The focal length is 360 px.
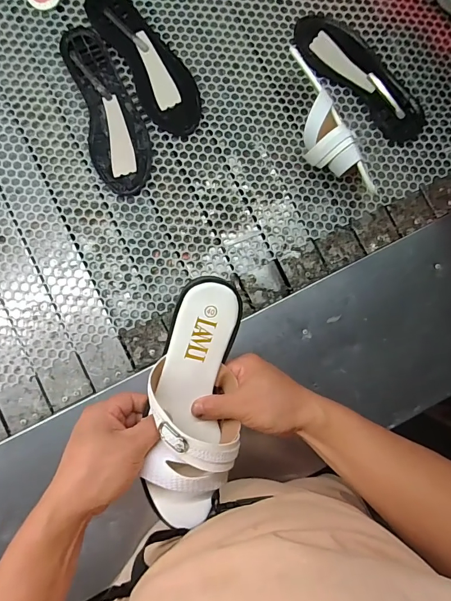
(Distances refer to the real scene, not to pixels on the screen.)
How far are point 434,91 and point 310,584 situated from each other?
2.292ft

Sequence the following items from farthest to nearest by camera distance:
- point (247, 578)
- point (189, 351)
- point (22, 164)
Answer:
1. point (22, 164)
2. point (189, 351)
3. point (247, 578)

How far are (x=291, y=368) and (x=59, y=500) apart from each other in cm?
33.5

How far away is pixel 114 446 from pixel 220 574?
0.421 ft

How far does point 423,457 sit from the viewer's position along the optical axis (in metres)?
0.34

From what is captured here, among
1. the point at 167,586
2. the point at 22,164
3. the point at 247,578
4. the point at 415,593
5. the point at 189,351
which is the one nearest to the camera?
the point at 415,593

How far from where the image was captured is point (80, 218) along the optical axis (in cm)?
55.1

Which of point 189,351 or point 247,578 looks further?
point 189,351

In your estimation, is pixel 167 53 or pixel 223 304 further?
pixel 167 53

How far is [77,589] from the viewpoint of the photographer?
1.568 feet

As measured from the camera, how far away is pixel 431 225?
0.56m

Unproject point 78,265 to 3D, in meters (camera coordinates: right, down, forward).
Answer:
(-0.221, -0.052, 0.548)

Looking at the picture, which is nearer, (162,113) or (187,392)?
(187,392)

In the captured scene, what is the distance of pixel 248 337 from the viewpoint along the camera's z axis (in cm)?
53.2

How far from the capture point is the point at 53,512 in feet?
0.97

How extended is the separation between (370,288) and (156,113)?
426 mm

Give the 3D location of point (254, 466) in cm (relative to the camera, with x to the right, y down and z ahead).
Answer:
(4.2, 23.9, 52.4)

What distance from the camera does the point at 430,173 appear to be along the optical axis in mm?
590

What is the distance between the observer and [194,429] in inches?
14.89

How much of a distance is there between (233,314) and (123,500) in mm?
332

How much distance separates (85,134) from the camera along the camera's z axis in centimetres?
56.2

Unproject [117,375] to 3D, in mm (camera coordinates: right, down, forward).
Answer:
(-159, 110, 536)

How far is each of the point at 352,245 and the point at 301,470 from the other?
1.131 feet
